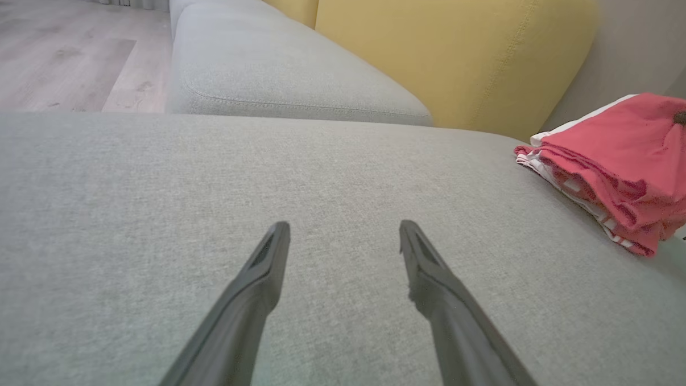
**dist the spot at (34, 126) to the spot at (239, 65)?
A) 24 cm
B) 55 cm
C) 16 cm
D) 36 cm**
D)

**Please determine whether the spot at (123, 62) is closer to the camera than the spot at (109, 99).
A) Yes
B) No**
B)

**Which object has the greater depth, the spot at (34, 126) or the spot at (48, 80)?
A) the spot at (34, 126)
B) the spot at (48, 80)**
B)

**In three-dimensional space, how far apart are the spot at (109, 99) and the spot at (124, 374)?
A) 29 cm
B) 129 cm
C) 61 cm
D) 274 cm**
B)

**Work out how far the spot at (239, 65) is from the camera's viewpoint.
A) 52 cm
B) 144 cm
C) 87 cm**
A)

